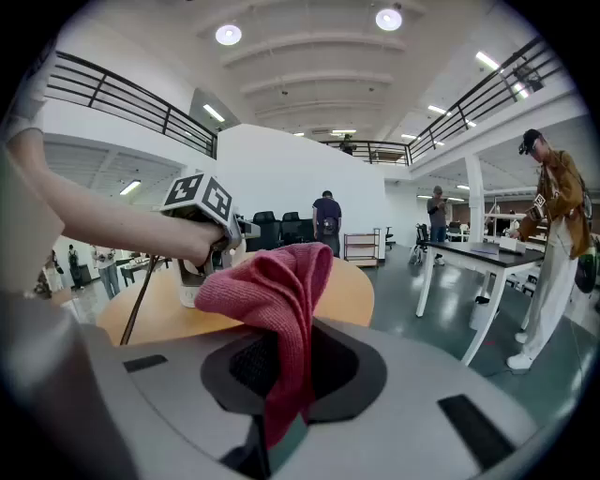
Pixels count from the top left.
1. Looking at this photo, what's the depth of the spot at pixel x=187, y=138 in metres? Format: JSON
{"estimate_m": 2.22}
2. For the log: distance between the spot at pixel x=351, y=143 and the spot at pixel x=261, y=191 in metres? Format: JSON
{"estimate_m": 3.68}
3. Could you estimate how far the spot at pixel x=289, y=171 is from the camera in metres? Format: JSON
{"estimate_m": 2.84}
